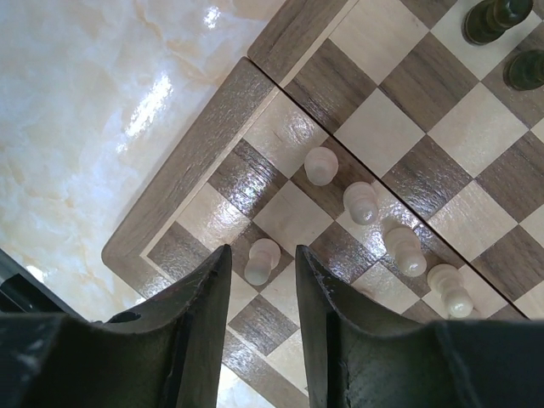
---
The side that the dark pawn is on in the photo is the right.
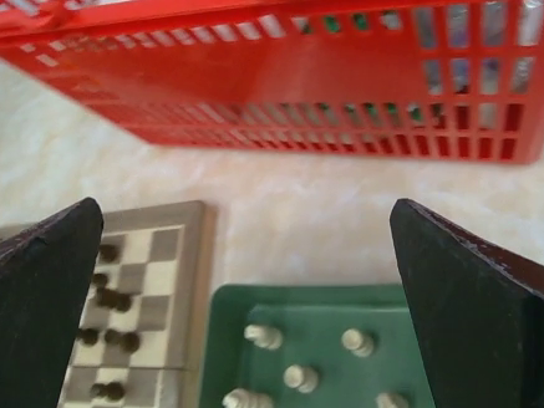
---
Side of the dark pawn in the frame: left.
